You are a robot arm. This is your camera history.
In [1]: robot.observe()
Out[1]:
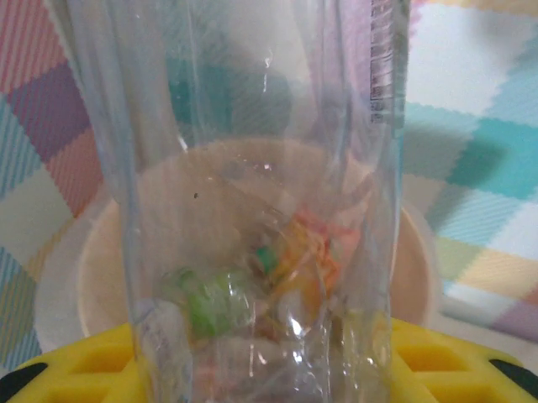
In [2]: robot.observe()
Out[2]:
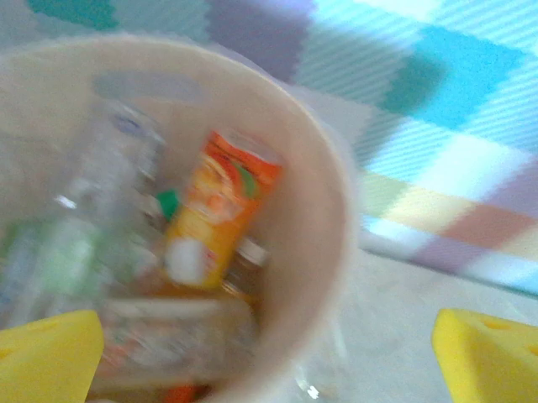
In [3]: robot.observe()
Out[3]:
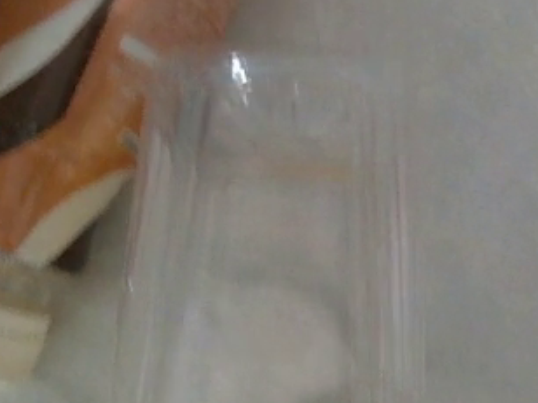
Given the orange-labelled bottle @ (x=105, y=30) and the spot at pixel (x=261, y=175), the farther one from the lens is the spot at pixel (x=261, y=175).
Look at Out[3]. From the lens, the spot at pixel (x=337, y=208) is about 18 cm away.
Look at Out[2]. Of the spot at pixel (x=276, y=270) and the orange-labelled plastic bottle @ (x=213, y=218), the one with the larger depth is the spot at pixel (x=276, y=270).
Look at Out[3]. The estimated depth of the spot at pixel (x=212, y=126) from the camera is 19 cm.
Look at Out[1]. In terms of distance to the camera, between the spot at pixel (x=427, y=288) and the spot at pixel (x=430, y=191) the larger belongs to the spot at pixel (x=430, y=191).
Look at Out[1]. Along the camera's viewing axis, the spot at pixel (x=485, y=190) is 37 cm out.
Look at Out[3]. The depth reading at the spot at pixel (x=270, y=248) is 18 cm.
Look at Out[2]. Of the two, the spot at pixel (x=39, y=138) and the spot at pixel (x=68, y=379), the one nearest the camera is the spot at pixel (x=68, y=379).
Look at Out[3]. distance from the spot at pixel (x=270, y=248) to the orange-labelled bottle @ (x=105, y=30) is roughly 7 cm
